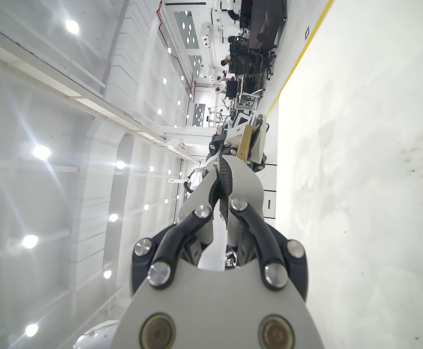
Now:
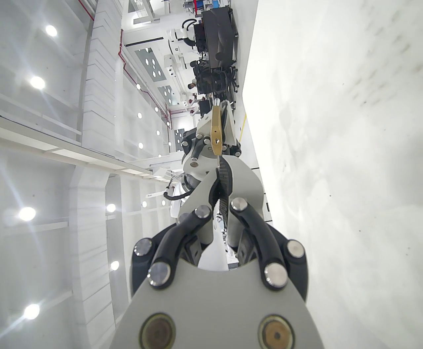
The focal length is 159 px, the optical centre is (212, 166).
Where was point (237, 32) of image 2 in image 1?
[286, 15]
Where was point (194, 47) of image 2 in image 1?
[237, 21]
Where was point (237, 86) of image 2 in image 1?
[271, 73]
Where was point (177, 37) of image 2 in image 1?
[222, 7]
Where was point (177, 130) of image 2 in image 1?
[198, 104]
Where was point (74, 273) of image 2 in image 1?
[76, 216]
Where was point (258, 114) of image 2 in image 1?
[294, 122]
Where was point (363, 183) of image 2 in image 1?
[381, 233]
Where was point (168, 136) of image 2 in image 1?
[188, 108]
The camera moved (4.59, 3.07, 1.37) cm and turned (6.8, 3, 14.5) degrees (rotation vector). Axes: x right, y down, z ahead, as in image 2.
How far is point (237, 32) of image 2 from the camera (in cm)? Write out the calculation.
Match in image 1: (286, 15)
Lens distortion: too large to triangulate
Depth by eye ≈ 315.4 cm
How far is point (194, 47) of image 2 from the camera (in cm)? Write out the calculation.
Match in image 1: (237, 21)
Lens distortion: too large to triangulate
Depth by eye ≈ 362.2 cm
